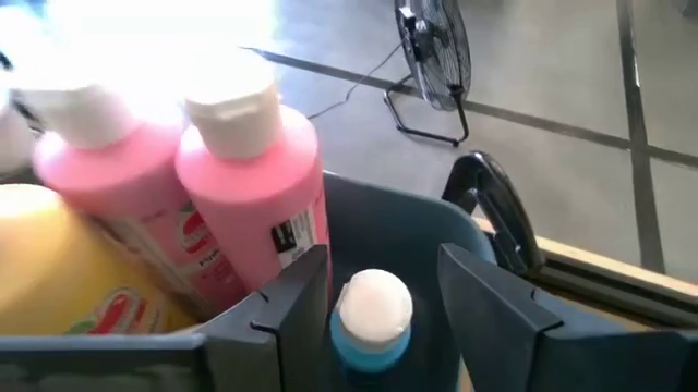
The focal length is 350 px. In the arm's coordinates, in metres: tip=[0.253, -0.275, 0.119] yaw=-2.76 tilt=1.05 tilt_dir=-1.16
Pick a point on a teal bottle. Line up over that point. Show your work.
Teal bottle: pixel (370, 319)
Going straight down, the gripper lands at: (387, 285)
Offset right in the image ≈ -0.007 m
Offset up in the image ≈ -0.011 m
Image right, in the arm's axes = (cos(yaw), sin(yaw)) = (cos(-2.76), sin(-2.76)) = (-0.928, -0.372)
Image up, in the arm's axes = (-sin(yaw), cos(yaw)) = (0.372, -0.928)
Move = offset right × image right + offset up × image up = -0.007 × (-0.928, -0.372) + (-0.011) × (0.372, -0.928) = (0.002, 0.013) m
Target = tip + move = (0.253, -0.275) + (0.002, 0.013) = (0.255, -0.262) m
Distance to move = √(0.002² + 0.013²) = 0.013 m
Lined up already (within 0.02 m)? 0.013 < 0.02, so yes
